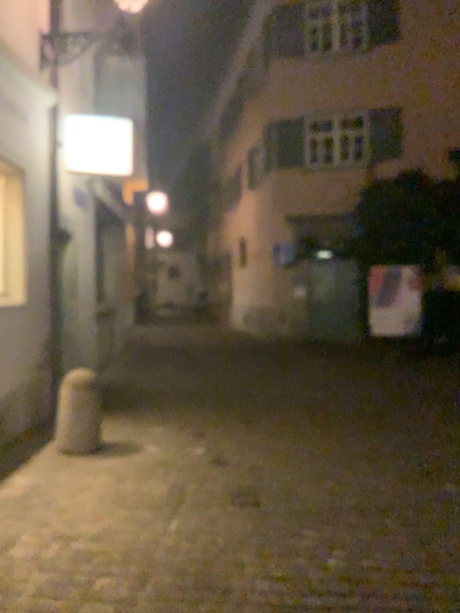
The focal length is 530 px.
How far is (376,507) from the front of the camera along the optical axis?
11.9ft

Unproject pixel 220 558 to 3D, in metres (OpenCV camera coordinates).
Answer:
(-0.05, 1.40, 2.85)

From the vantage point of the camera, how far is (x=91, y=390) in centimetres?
458

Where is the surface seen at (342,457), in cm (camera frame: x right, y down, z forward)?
(100, 139, 464)

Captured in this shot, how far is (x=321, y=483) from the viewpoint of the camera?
4.00 meters

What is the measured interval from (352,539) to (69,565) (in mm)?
1621

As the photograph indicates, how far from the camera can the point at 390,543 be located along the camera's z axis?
3.12 metres

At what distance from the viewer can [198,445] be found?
481 centimetres

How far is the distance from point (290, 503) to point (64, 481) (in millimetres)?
1624

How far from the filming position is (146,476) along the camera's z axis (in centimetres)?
398

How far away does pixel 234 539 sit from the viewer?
308cm

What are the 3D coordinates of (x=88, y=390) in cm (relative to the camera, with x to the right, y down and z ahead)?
(-122, 79, 457)

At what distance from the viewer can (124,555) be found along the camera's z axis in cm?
284

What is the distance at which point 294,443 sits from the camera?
4992mm
